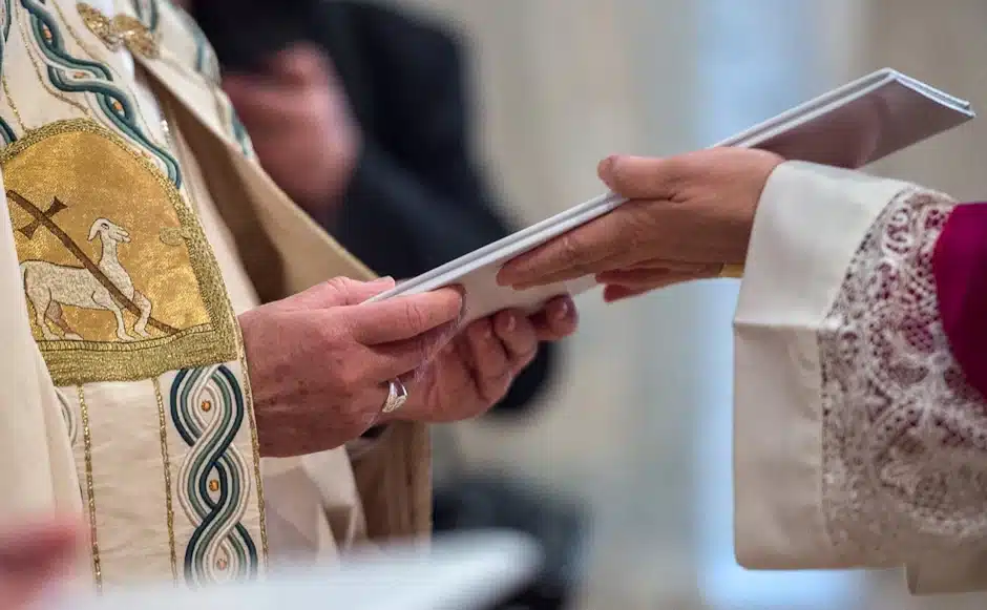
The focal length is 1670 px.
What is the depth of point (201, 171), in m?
0.963
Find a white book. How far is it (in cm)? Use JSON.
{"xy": [791, 135], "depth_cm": 84.0}
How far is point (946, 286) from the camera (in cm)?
73.6
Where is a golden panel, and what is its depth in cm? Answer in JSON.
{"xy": [111, 259], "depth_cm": 81.2}
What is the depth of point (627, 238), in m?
0.846
